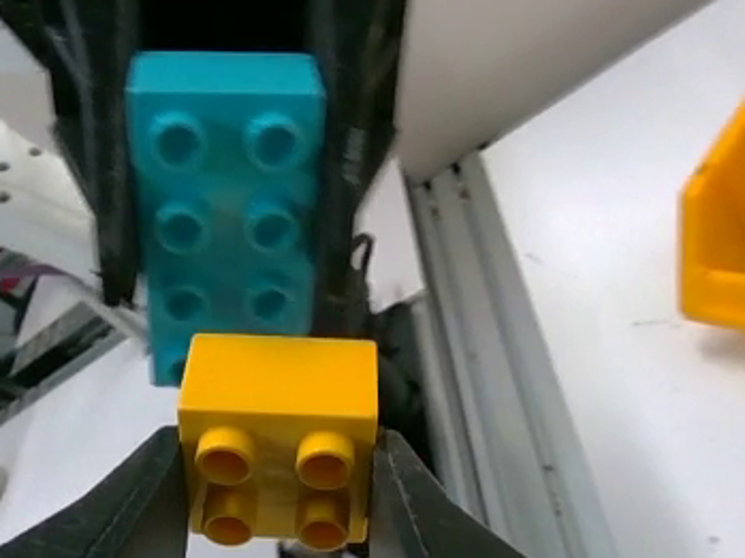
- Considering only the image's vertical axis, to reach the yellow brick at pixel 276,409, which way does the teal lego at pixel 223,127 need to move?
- Down.
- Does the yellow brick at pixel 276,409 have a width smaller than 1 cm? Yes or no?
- No.
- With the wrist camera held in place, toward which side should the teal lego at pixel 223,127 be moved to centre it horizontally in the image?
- Right.
